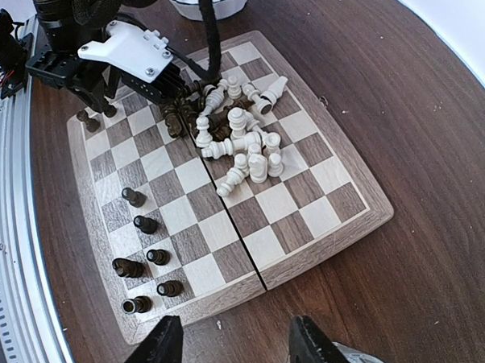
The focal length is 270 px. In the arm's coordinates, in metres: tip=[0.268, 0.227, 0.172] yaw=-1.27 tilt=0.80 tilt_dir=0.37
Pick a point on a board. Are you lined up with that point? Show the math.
Board: at (238, 245)
Where the gripper would land, going straight down: (249, 305)
Error right in the picture ~ -0.007 m
Error up in the picture ~ 0.056 m
Picture right, in the arm's axes = (cos(yaw), sin(yaw)) = (cos(-1.27), sin(-1.27)) = (0.296, -0.955)
Picture up, in the arm's axes = (-sin(yaw), cos(yaw)) = (0.955, 0.296)
Move = error right * picture right + error up * picture up = -0.007 * (0.296, -0.955) + 0.056 * (0.955, 0.296) = (0.051, 0.023) m
Target = tip + move = (0.268, 0.227) + (0.051, 0.023) = (0.319, 0.250) m
Distance to move = sqrt(0.051**2 + 0.023**2) = 0.056 m
Lined up (within 0.02 m)? 0.056 >= 0.02, so no
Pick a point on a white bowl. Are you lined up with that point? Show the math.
White bowl: at (228, 5)
Where the gripper would land, going straight down: (249, 305)
Error right in the picture ~ -0.010 m
Error up in the picture ~ 0.398 m
Picture right, in the arm's axes = (cos(yaw), sin(yaw)) = (cos(-1.27), sin(-1.27)) = (0.296, -0.955)
Picture up, in the arm's axes = (-sin(yaw), cos(yaw)) = (0.955, 0.296)
Move = error right * picture right + error up * picture up = -0.010 * (0.296, -0.955) + 0.398 * (0.955, 0.296) = (0.377, 0.127) m
Target = tip + move = (0.268, 0.227) + (0.377, 0.127) = (0.645, 0.354) m
Distance to move = sqrt(0.377**2 + 0.127**2) = 0.398 m
Lined up (within 0.02 m)? 0.398 >= 0.02, so no
